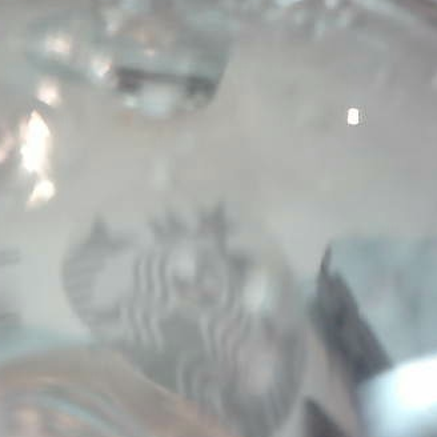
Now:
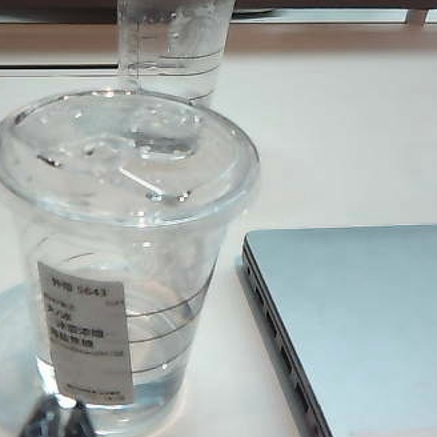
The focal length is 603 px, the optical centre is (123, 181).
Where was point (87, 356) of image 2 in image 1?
out of view
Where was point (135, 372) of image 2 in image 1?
out of view
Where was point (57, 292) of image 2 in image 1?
out of view
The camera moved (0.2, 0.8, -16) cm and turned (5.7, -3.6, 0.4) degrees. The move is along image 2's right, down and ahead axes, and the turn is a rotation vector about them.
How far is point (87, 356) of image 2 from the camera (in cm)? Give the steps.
Same point in image 1: out of view, so can't triangulate
Estimated depth ≈ 21.7 cm
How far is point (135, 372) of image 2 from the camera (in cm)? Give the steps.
Same point in image 1: out of view, so can't triangulate
Estimated depth ≈ 22.4 cm
